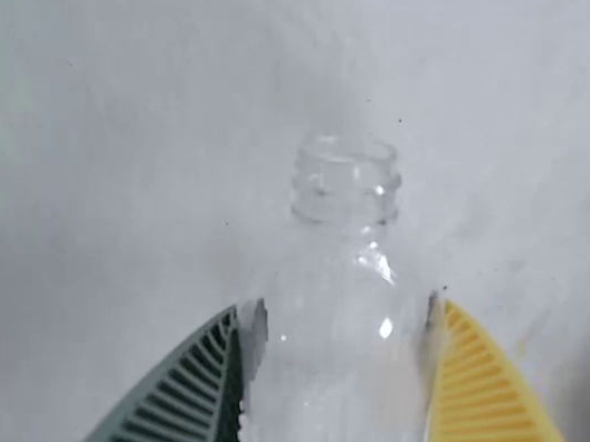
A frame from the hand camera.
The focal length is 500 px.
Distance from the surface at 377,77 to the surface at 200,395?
About 11.4 cm
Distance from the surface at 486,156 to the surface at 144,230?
About 11.5 cm
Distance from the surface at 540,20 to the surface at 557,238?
About 7.3 cm
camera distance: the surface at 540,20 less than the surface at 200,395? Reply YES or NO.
NO
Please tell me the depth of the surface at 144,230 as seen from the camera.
About 16.6 cm
